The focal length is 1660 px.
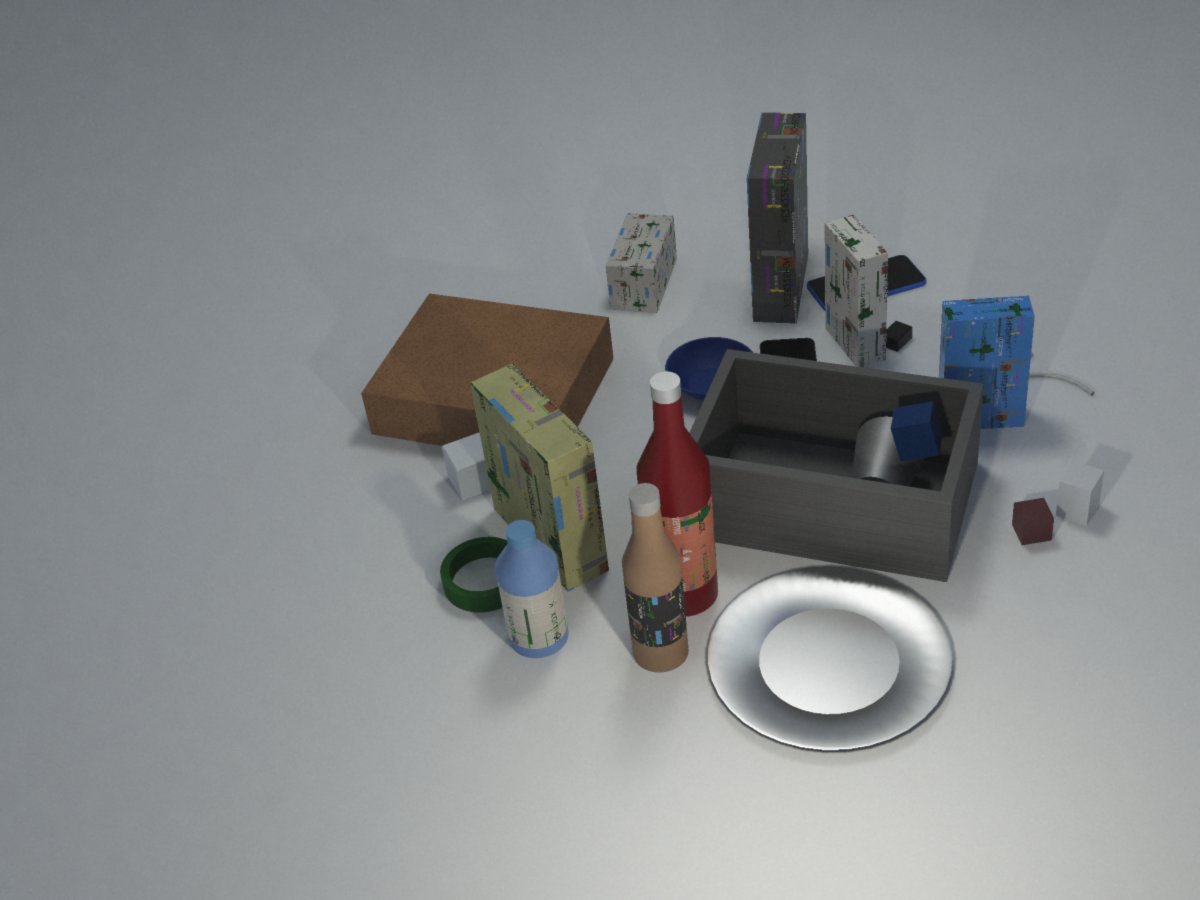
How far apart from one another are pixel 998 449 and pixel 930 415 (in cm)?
18.7

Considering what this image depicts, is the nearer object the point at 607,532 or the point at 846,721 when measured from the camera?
the point at 846,721

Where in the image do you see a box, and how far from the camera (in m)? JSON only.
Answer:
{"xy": [473, 349], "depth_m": 2.091}

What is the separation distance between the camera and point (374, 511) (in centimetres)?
198.4

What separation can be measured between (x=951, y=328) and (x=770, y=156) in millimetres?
349

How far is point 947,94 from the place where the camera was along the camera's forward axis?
2.578 metres

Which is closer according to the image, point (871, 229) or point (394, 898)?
point (394, 898)

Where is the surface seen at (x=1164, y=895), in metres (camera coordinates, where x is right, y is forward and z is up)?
(0.510, 1.497, -0.402)

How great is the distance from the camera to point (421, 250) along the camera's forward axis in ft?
7.853

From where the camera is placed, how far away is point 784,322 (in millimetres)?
2181

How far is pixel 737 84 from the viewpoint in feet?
8.740

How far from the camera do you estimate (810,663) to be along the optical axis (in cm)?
173.6

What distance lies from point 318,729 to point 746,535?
51.6cm

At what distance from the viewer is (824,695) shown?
1702 millimetres

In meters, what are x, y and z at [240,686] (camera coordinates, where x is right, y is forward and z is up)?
(-0.389, 1.794, -0.256)

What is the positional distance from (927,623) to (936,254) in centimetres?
69.3

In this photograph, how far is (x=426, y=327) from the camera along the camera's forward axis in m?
2.135

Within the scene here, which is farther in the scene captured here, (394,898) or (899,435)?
(899,435)
